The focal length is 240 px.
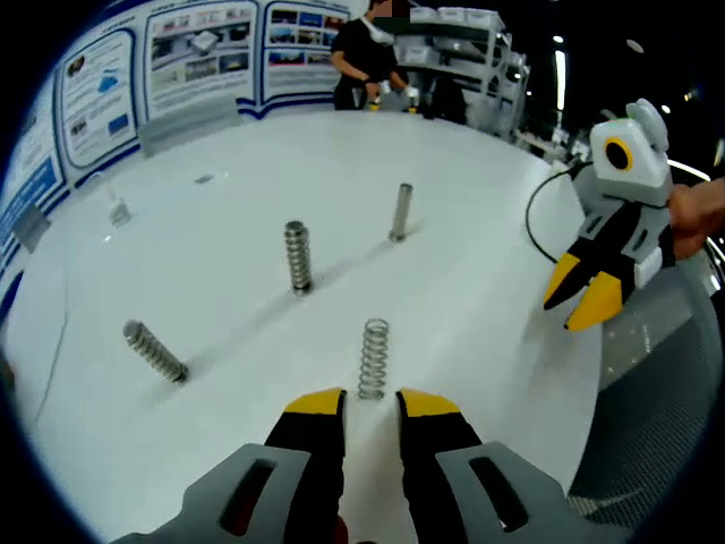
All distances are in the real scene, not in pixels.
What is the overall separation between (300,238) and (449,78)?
246.4 centimetres

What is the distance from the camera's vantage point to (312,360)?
145mm

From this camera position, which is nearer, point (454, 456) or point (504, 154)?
point (454, 456)

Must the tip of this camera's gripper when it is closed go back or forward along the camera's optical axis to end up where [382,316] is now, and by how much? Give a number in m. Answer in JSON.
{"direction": "forward", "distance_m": 0.060}

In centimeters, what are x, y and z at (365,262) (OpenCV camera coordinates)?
(-0.1, -1.4, 21.5)

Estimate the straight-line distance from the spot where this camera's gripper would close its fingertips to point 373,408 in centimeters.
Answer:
2.2

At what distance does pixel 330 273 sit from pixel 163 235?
0.23 m

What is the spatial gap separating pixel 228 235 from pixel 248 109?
211.3cm

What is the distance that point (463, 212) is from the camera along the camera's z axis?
0.31 m

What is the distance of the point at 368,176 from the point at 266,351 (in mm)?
311

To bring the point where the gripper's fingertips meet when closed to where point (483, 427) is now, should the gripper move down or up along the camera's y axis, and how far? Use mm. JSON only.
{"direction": "down", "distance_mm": 38}

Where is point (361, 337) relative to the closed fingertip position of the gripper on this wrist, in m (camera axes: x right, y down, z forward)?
(-0.007, -0.018, 0.046)

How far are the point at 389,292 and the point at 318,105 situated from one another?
2.58 meters

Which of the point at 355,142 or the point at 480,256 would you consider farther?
the point at 355,142

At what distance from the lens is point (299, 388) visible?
0.13 metres

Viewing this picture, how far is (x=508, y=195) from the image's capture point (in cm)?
40.7

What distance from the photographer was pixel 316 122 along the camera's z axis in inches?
28.46

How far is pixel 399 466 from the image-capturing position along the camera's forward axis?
103mm

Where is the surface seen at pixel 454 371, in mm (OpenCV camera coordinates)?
(61, 64, 149)

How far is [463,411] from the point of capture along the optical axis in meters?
0.13

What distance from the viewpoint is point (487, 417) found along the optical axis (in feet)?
0.41

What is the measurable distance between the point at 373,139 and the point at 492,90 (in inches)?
107.72

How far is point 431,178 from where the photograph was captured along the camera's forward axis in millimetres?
390

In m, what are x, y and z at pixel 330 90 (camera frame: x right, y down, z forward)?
(-0.380, -1.957, 1.932)

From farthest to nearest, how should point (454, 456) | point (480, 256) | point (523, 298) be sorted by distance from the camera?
point (480, 256)
point (523, 298)
point (454, 456)

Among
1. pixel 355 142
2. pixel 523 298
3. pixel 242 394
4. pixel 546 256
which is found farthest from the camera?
pixel 355 142

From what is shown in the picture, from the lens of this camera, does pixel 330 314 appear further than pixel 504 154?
No
